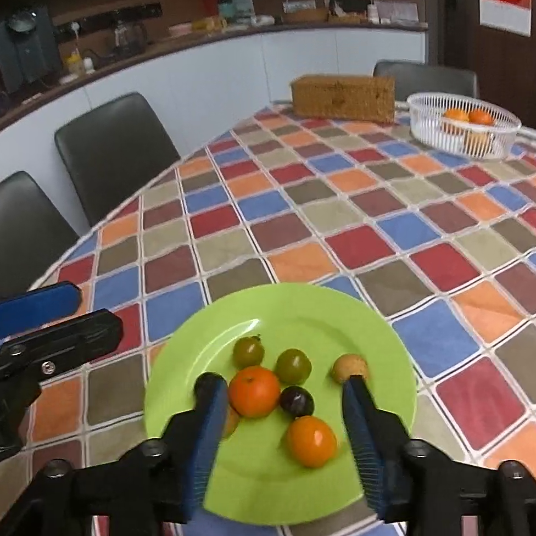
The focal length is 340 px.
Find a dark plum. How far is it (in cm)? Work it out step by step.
Pixel: (297, 402)
Edges: (279, 405), (312, 398)
Size in the image = √((312 − 279)² + (405 − 398)²) = 34 px
Actual size ≈ 2.5 cm
Depth = focal length × actual size ÷ size in the image = 340 × 2.5 ÷ 34 = 25.0 cm
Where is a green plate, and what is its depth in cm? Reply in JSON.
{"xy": [279, 497], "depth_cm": 20.0}
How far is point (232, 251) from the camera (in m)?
0.418
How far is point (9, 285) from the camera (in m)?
0.622
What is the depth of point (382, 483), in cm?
7.5
